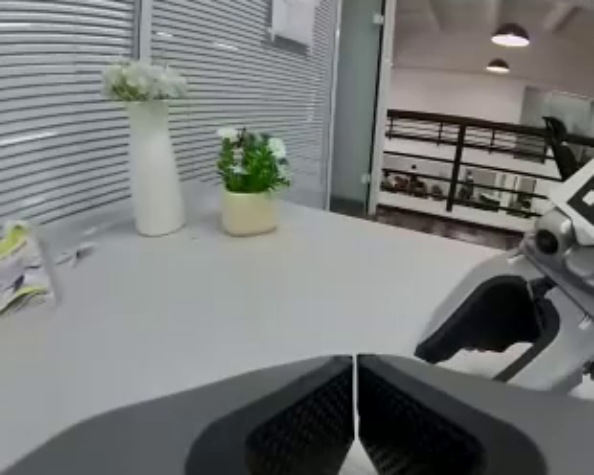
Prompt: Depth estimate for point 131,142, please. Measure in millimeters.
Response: It's about 481 millimeters away.

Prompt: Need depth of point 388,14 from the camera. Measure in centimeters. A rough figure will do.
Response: Estimated at 196 centimeters.

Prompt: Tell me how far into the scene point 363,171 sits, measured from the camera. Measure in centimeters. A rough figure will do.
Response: About 253 centimeters from the camera.

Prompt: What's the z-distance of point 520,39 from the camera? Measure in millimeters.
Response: I'd estimate 2493 millimeters.

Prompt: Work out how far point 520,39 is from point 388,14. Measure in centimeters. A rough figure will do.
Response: Roughly 224 centimeters in a straight line.

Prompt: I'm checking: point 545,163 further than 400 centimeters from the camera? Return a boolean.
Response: False

